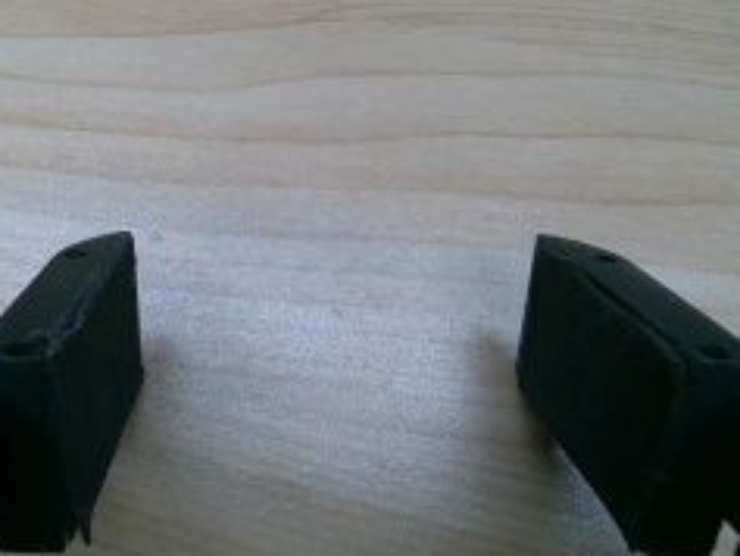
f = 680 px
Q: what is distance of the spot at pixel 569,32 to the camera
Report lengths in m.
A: 0.150
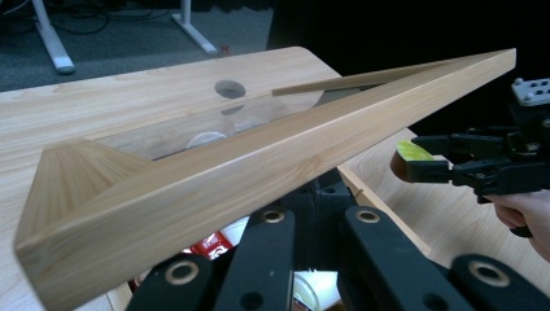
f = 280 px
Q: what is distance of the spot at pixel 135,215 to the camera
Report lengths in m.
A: 0.053
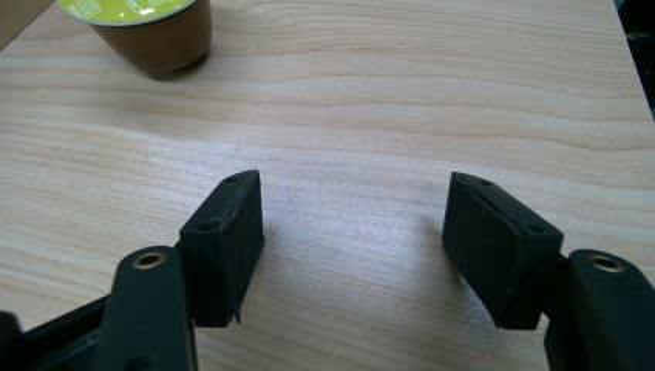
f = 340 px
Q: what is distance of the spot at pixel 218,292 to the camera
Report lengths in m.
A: 0.063
